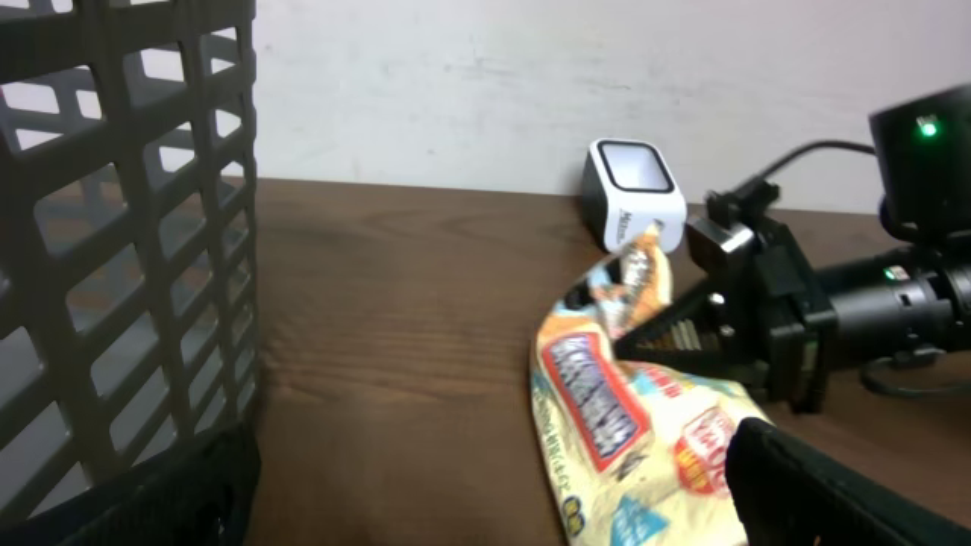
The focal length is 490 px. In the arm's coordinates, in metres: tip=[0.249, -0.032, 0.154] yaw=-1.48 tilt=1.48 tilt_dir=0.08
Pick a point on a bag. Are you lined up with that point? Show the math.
Bag: pixel (621, 410)
Going straight down, the gripper lands: below the image
Gap right in the image: about 0.082 m
Gap up in the image: about 0.116 m
Image right, in the arm's axes = (cos(yaw), sin(yaw)) = (cos(-1.48), sin(-1.48)) = (0.091, -0.996)
Image up, in the arm's axes = (-sin(yaw), cos(yaw)) = (0.996, 0.091)
Move = gap right * image right + gap up * image up = 0.082 * (0.091, -0.996) + 0.116 * (0.996, 0.091) = (0.123, -0.071) m
Goal = tip + move = (0.249, -0.032) + (0.123, -0.071) = (0.372, -0.103) m
Distance to move = sqrt(0.123^2 + (-0.071)^2) = 0.142 m
Lined up (within 0.02 m)? 0.142 >= 0.02, so no
